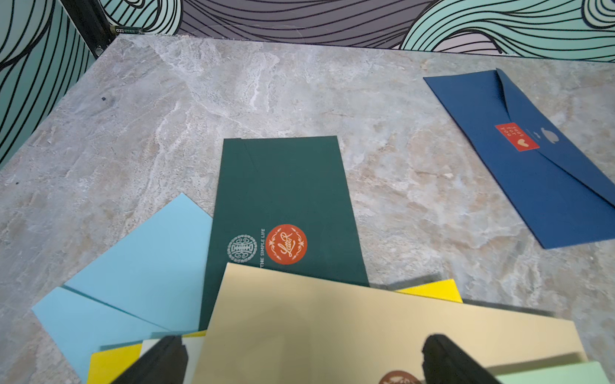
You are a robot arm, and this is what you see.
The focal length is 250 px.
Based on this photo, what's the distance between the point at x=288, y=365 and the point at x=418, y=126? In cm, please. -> 23.8
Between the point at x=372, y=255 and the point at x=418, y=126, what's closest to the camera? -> point at x=372, y=255
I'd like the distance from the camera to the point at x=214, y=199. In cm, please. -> 20.4
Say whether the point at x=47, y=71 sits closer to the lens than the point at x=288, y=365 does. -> No.
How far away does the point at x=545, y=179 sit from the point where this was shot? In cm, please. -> 23.2
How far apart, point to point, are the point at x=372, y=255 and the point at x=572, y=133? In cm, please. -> 27.2
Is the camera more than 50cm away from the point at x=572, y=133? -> No.
